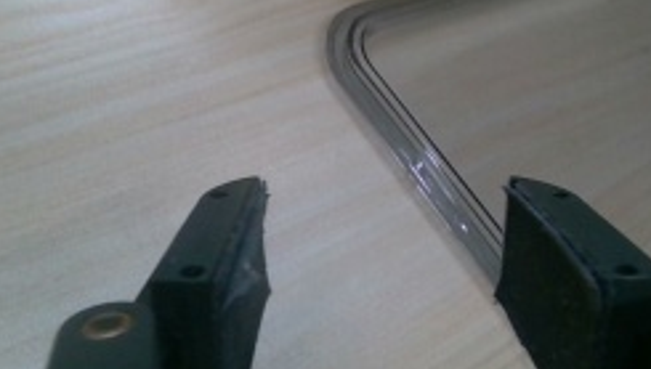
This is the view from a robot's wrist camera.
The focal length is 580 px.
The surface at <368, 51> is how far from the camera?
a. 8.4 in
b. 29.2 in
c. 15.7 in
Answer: a
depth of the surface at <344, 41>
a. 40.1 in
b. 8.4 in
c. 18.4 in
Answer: b
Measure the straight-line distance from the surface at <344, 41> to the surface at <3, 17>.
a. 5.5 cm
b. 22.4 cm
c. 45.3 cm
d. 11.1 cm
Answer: d
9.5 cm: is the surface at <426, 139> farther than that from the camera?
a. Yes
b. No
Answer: a
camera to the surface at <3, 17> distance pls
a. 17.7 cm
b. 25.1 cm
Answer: a
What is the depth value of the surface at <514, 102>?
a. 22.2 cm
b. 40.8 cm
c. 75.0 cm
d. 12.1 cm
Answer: a
